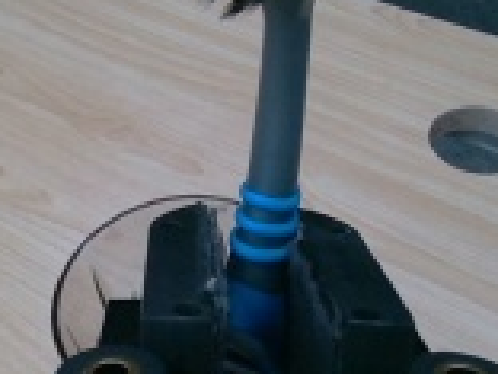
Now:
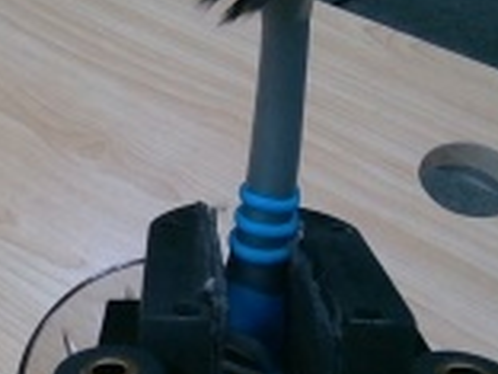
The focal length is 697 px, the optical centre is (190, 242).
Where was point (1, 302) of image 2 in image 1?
[39, 271]
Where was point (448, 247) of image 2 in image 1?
[458, 202]
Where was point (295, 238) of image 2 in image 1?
on the gripper
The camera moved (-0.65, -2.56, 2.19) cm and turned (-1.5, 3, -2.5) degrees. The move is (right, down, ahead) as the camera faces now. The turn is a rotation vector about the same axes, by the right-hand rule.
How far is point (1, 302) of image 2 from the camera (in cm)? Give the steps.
Match in image 1: (39, 271)
Lens distortion: small
Corrected for the turn = (39, 271) rotated by (1.5, -3, 2.5) degrees = (0, 245)
Disparity in y = 245 − 302 = -57 px
Pixels from centre = 245 − 242 = 3 px
Depth = (focal length × move down − pixels from centre × move ahead) ÷ disparity = (697 × (-2.56) − 3 × 2.19) ÷ (-57) = (-1784.32 − 6.57) ÷ (-57) = -1790.89 ÷ (-57) = 31.4 cm
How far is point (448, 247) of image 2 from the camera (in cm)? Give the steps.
Match in image 1: (458, 202)
Lens distortion: small
Corrected for the turn = (458, 202) rotated by (1.5, -3, 2.5) degrees = (419, 195)
Disparity in y = 195 − 247 = -52 px
Pixels from centre = 195 − 242 = -47 px
Depth = (focal length × move down − pixels from centre × move ahead) ÷ disparity = (697 × (-2.56) − (-47) × 2.19) ÷ (-52) = (-1784.32 − (-102.93)) ÷ (-52) = -1681.39 ÷ (-52) = 32.3 cm
